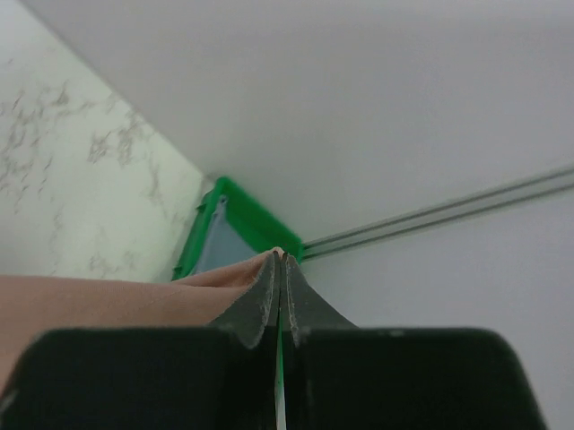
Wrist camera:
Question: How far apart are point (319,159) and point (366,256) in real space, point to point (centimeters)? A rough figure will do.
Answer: 21

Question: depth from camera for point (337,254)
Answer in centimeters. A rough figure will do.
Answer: 71

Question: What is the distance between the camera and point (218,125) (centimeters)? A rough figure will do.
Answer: 58

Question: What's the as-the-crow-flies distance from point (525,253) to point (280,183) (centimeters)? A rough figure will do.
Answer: 40

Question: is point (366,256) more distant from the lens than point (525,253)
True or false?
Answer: True

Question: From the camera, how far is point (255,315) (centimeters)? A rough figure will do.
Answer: 8

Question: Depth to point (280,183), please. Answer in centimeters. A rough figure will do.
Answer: 65

